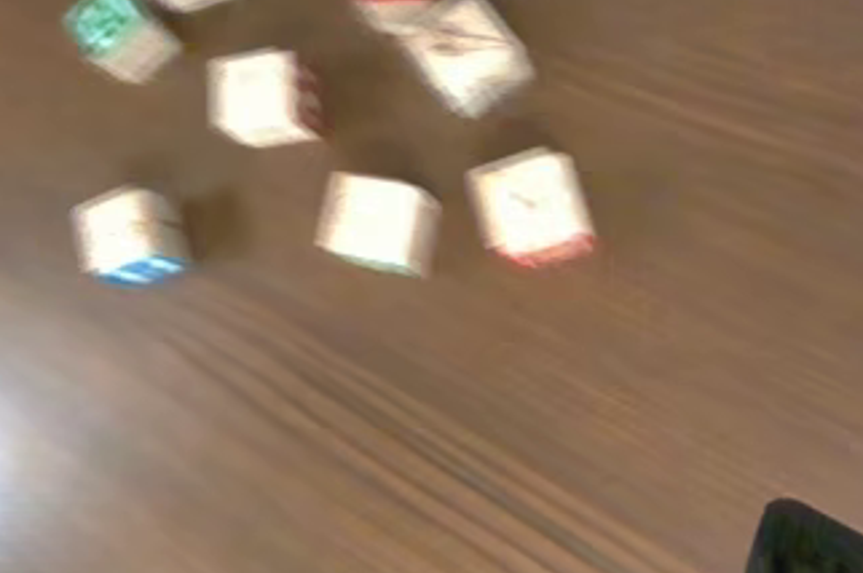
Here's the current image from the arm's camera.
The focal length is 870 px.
Prompt: Sweeping left in the camera image, does the gripper travel away from or toward the green-edged block at pixel <105, 14>?
A: away from
B: toward
Response: B: toward

Prompt: After mirroring the image horizontally, which of the two has the larger x coordinate, the numeral block at pixel <529, 199> or the green-edged block at pixel <105, 14>?
A: the numeral block
B: the green-edged block
Response: B: the green-edged block

